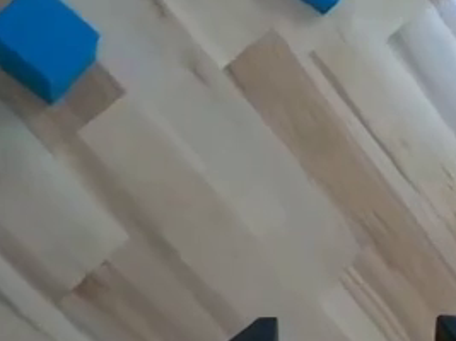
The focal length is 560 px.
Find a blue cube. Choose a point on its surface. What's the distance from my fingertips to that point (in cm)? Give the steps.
Where the fingertips would meet: pixel (365, 337), depth ≈ 10.9 cm
Blue cube: pixel (40, 38), depth ≈ 21.4 cm
Ahead = object depth − fingertip depth = 21.4 − 10.9 = 10.5 cm
Right of the fingertips ≈ -11.6 cm
Down from the fingertips ≈ -9.8 cm
Total distance = √(ahead² + right² + down²) = √(10.5² + (-11.6)² + (-9.8)²) = 18.5 cm
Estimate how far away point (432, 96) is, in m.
0.330
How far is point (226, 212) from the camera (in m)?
0.273
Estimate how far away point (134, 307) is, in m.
0.252
